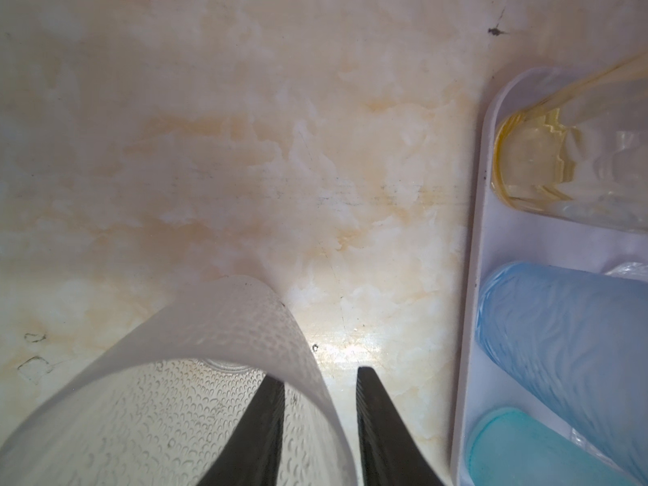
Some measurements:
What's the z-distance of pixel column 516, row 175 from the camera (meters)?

~0.148 m

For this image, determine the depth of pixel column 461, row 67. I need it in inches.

~6.2 in

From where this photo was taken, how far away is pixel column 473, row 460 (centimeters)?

~18.8 cm

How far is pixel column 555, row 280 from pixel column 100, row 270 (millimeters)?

~234 mm

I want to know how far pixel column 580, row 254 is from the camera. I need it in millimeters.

~192 mm

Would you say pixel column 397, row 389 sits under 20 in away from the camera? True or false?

true

